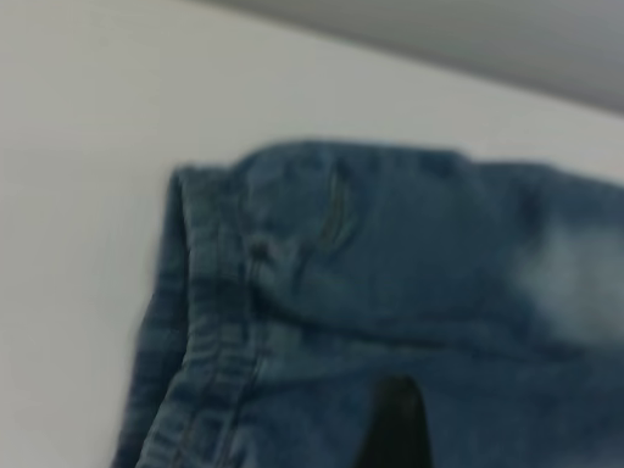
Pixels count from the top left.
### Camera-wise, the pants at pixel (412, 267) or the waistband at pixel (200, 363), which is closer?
Should be the waistband.

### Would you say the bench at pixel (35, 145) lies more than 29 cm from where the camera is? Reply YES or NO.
YES

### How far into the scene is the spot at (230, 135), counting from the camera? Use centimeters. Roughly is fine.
It's 55 cm away.

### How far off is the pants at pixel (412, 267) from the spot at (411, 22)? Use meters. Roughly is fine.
About 0.28 m, straight-line.

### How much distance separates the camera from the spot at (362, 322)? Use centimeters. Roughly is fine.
Roughly 48 cm from the viewpoint.

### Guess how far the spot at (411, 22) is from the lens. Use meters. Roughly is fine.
The depth is 0.70 m.

